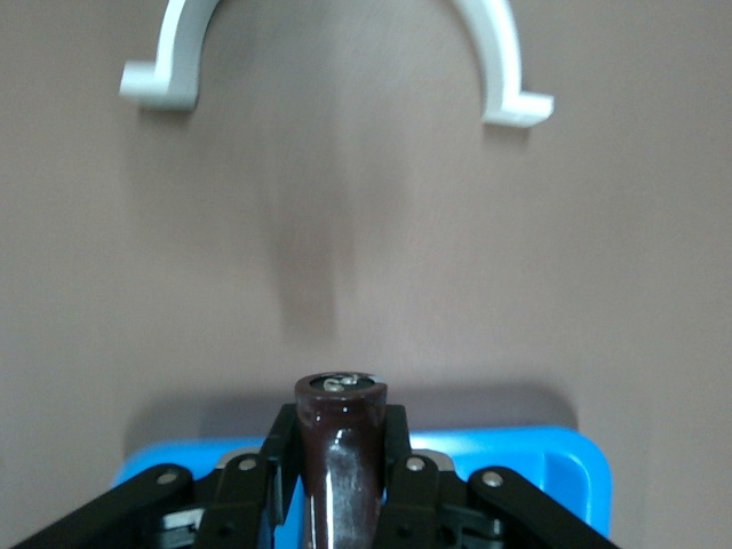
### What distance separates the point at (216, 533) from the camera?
85 mm

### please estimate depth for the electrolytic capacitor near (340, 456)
132 mm

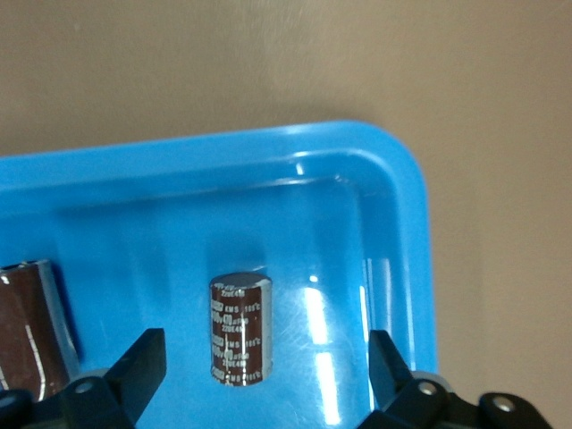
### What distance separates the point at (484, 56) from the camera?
177 mm

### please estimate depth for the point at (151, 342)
136 mm

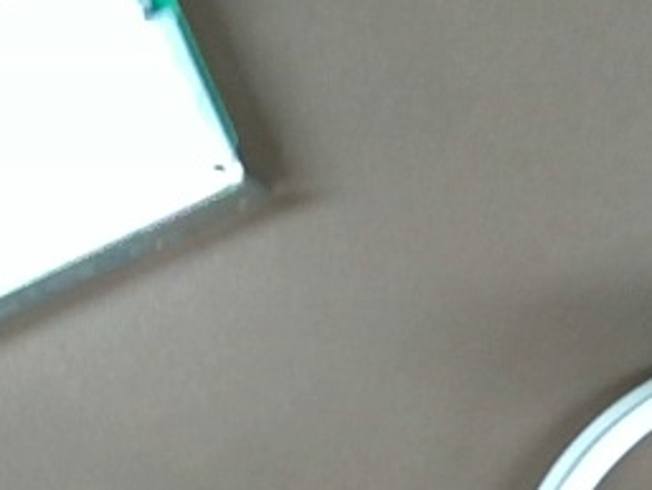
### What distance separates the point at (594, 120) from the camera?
272 mm

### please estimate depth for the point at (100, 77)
245 mm

